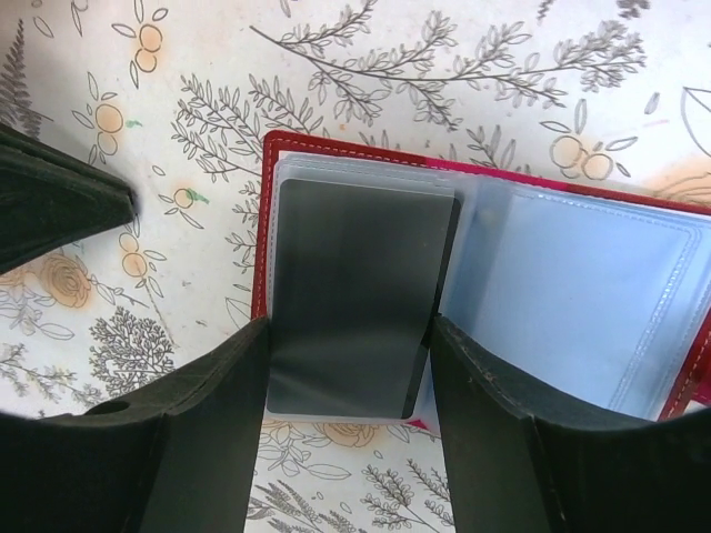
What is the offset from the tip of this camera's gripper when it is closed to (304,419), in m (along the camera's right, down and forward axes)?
(-0.017, 0.035, 0.010)

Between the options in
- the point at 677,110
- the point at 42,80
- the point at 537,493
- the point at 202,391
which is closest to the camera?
the point at 537,493

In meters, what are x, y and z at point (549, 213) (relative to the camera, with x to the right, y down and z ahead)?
(0.058, -0.017, 0.131)

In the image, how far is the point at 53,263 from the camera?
20.3cm

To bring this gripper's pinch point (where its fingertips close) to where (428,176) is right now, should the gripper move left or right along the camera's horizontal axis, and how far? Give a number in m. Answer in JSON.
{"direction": "right", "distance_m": 0.024}

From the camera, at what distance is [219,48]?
0.152 metres

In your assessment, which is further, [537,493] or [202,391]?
[202,391]

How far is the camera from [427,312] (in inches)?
5.65

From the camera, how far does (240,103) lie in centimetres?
15.6

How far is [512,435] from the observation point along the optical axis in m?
0.070

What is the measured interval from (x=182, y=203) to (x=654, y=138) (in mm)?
166

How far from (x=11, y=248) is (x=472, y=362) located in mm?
160

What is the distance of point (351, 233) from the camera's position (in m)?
0.134

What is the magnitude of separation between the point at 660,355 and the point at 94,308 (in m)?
0.230

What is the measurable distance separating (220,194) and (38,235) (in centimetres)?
6.6

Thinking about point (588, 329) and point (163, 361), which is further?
point (163, 361)

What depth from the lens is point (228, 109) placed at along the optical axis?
15.8 cm

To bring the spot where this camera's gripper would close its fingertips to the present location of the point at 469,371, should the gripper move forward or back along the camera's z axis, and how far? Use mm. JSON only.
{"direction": "back", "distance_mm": 53}

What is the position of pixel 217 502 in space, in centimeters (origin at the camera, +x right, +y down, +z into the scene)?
(-2.8, 4.6, 8.6)

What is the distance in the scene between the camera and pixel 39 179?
144mm

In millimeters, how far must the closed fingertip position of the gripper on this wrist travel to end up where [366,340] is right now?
6

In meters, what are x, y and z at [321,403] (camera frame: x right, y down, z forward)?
(-0.012, 0.047, 0.156)

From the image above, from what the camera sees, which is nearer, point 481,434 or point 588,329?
point 481,434

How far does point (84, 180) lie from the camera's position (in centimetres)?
15.7

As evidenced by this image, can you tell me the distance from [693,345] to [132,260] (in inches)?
8.34

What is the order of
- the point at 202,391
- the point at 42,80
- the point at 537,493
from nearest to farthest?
1. the point at 537,493
2. the point at 202,391
3. the point at 42,80

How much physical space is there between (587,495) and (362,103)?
0.418 ft
